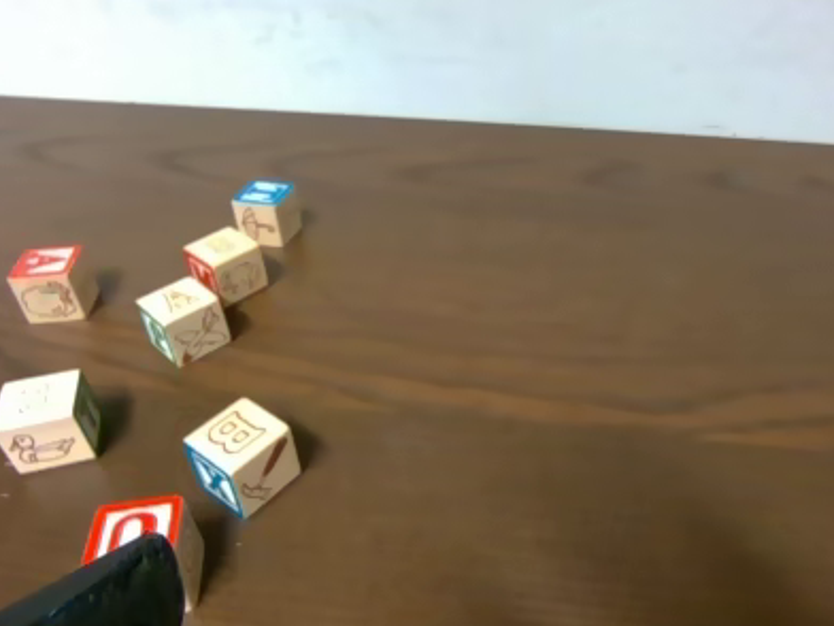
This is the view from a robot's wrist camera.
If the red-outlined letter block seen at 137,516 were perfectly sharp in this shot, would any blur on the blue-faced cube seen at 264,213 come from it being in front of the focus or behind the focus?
behind the focus
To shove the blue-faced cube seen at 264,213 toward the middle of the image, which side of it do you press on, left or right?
left
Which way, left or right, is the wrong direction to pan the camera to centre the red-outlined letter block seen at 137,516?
right
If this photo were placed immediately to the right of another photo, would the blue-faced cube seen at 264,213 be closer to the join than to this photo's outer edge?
yes
